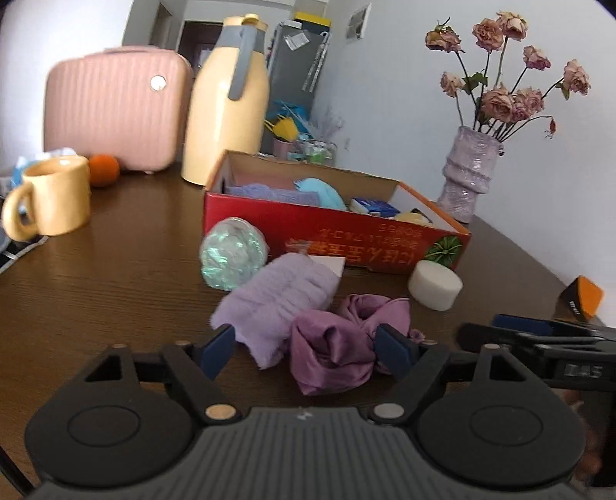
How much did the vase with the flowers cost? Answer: I can't tell what the vase cost from a photo.
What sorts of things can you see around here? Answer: I can see a yellow mug, a pink case, a tall cream jug, an open red box, purple cloths, a shiny greenish ball, a small white round object and a vase of dried-looking flowers.
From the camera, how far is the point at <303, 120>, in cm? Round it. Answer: 239 cm.
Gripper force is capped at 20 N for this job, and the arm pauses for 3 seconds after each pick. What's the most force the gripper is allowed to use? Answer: The gripper may use at most 20 N.
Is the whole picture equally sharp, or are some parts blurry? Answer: No, the middle of the table is fairly sharp, while the dark device at the right edge looks blurry.
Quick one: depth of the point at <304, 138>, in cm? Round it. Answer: 227 cm.
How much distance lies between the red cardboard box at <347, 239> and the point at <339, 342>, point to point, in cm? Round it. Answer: 16 cm.
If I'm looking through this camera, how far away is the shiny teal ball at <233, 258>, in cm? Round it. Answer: 22 cm.
